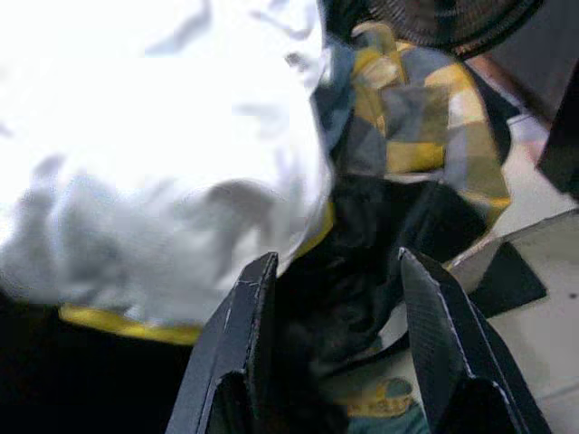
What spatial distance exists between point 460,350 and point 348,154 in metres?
0.21

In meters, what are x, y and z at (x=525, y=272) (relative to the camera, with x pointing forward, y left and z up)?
(0.691, -0.440, -0.104)

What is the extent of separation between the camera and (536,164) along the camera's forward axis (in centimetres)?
78.9

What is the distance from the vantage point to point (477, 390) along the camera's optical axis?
6.7 centimetres

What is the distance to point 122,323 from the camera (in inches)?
7.06

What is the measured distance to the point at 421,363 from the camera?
9.1cm

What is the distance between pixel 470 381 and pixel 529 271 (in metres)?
0.75

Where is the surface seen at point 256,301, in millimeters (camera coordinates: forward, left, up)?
(83, 8, -19)

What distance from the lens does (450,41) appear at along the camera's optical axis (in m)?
0.58

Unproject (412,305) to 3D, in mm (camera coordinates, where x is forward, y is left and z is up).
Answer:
(101, -33, -24)

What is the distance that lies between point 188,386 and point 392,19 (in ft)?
2.05

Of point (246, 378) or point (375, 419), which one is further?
point (375, 419)

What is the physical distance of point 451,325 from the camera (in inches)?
2.97

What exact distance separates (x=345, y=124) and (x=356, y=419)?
0.58 m

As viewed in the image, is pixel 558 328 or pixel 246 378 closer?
pixel 246 378

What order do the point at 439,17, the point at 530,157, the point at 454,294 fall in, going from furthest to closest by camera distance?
the point at 530,157 > the point at 439,17 > the point at 454,294

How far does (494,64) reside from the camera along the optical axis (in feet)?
2.93

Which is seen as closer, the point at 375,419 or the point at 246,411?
the point at 246,411

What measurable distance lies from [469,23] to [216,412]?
0.66 metres

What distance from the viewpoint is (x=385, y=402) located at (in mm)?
655

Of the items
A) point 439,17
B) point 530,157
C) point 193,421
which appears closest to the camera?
point 193,421

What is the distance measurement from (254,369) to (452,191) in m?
0.21

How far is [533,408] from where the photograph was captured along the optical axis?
0.06 metres
